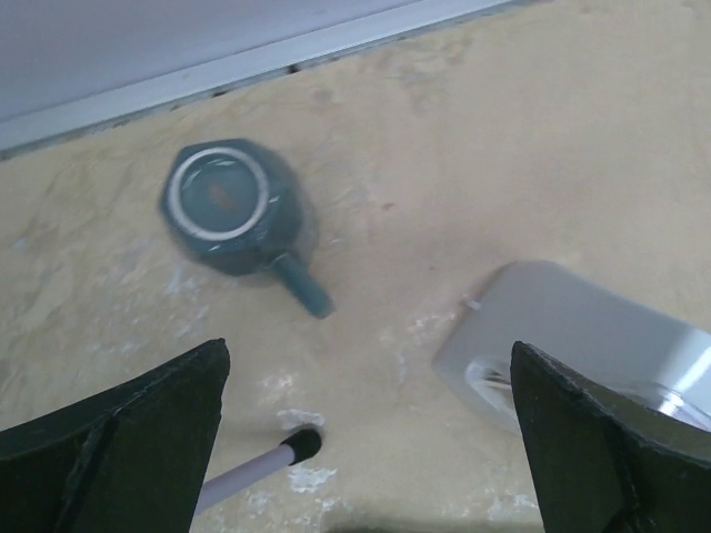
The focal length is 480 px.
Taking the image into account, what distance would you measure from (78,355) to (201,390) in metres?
0.27

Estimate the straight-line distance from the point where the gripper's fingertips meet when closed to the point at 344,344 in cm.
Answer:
20.0

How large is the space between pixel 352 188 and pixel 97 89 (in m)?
0.20

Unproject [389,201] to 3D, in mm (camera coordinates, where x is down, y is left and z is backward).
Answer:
(-48, -26, -354)

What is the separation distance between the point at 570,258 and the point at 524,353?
25.4 cm

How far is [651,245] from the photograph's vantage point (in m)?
0.35

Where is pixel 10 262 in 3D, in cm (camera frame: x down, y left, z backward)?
(-0.3, 24.0, -35.2)

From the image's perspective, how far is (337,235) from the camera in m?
0.35

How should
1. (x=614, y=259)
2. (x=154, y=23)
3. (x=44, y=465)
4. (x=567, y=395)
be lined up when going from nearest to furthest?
(x=44, y=465), (x=567, y=395), (x=154, y=23), (x=614, y=259)

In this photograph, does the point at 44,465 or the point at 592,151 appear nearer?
the point at 44,465

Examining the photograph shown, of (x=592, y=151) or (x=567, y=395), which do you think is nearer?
(x=567, y=395)

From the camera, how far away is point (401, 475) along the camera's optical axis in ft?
1.11

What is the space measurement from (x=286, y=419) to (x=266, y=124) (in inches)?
8.43

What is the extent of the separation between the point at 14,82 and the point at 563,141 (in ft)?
1.28

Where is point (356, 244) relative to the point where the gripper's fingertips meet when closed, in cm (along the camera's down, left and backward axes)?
(-4.1, 0.3, -20.4)

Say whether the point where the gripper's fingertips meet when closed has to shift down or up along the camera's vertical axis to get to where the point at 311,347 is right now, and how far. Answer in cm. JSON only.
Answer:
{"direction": "down", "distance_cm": 3.2}

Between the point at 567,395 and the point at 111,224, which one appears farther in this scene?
the point at 111,224

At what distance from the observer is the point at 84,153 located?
359 millimetres

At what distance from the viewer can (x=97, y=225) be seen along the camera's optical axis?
354mm

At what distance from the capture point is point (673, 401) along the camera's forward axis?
0.15 metres

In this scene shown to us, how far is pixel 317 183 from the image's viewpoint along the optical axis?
1.168 feet

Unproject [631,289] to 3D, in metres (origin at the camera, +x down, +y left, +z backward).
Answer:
(0.017, -0.211, -0.347)

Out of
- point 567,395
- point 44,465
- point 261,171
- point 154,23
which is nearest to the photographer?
point 44,465

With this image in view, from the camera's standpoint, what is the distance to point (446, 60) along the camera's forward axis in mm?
364

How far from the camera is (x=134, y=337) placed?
1.139 feet

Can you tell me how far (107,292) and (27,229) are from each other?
0.236 ft

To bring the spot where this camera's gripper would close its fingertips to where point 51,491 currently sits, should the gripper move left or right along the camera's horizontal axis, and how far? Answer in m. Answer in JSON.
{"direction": "left", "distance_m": 0.049}
